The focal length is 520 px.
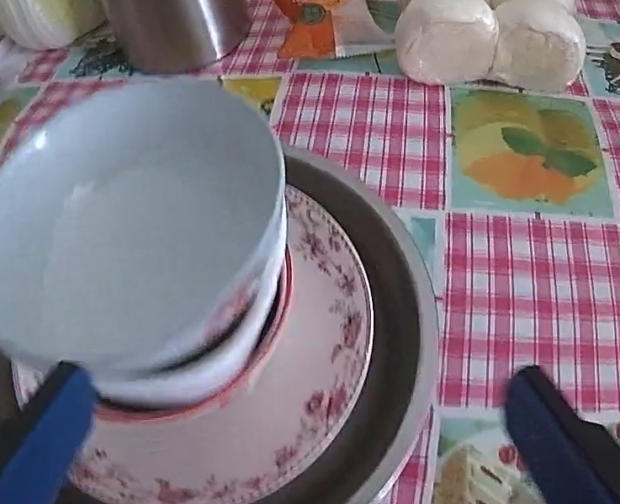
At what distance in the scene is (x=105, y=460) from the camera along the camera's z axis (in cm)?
21.4

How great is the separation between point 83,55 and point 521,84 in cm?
41.2

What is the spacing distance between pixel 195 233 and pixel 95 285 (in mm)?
39

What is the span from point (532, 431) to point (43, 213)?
6.94 inches

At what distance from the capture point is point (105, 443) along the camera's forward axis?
0.731 feet

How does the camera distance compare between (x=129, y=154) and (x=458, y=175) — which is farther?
(x=458, y=175)

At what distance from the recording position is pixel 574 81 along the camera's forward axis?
373 millimetres

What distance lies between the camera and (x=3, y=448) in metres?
0.075

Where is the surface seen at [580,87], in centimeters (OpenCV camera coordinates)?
(22.4, -13.2, 36.9)

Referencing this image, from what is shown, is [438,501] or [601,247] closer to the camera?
[438,501]

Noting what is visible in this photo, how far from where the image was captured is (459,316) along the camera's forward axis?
28.2cm

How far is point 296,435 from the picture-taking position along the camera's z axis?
21.6cm

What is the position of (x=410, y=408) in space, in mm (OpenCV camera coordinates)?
(41, 64, 203)

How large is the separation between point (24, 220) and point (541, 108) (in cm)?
34.9

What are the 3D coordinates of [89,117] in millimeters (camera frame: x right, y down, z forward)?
(-86, -52, 184)

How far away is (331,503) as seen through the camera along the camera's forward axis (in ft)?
0.610

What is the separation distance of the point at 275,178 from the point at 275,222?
0.016m

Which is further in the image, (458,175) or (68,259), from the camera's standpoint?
(458,175)

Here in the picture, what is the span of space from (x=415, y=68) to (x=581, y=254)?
18.0 cm

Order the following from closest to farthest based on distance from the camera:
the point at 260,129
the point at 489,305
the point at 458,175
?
the point at 260,129
the point at 489,305
the point at 458,175

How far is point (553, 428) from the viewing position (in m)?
0.089

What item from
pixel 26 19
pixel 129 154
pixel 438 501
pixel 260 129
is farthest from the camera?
pixel 26 19

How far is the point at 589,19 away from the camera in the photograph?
415 mm
